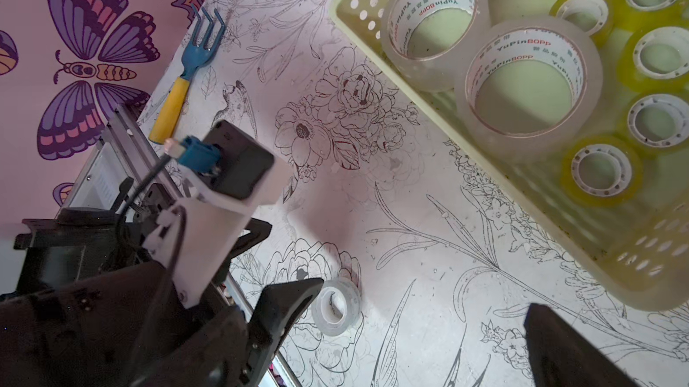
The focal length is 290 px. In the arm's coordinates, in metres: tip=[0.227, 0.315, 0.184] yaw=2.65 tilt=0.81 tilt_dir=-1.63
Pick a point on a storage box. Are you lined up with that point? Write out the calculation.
Storage box: pixel (653, 262)
Spot straight below the gripper: (470, 271)
Gap right in the image ≈ 0.106 m
Gap up in the image ≈ 0.015 m
Image right, in the arm's axes = (cos(yaw), sin(yaw)) = (cos(2.65), sin(2.65)) = (-0.882, 0.472)
Image up, in the arm's axes = (-sin(yaw), cos(yaw)) = (-0.472, -0.882)
Move = gap right × image right + gap up × image up = 0.106 × (-0.882, 0.472) + 0.015 × (-0.472, -0.882) = (-0.101, 0.037) m
Goal = tip + move = (0.227, 0.315) + (-0.101, 0.037) = (0.126, 0.352) m
Distance to move = √((-0.101)² + 0.037²) = 0.108 m
Lined up (within 0.02 m)? 0.108 ≥ 0.02, so no
